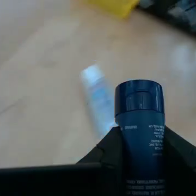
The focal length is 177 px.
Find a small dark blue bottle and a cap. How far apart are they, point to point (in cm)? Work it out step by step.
Small dark blue bottle: at (139, 125), depth ~ 8.4 cm
Cap: at (139, 97), depth ~ 8.9 cm
Gap in the image plane ~ 1.4 cm
Depth gap = 8.9 - 8.4 = 0.5 cm
Total distance = sqrt(gap in the image plane**2 + depth gap**2) = sqrt(1.4**2 + 0.5**2) = 1.5 cm
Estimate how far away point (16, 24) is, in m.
0.244
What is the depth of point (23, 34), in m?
0.237
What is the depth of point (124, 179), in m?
0.079
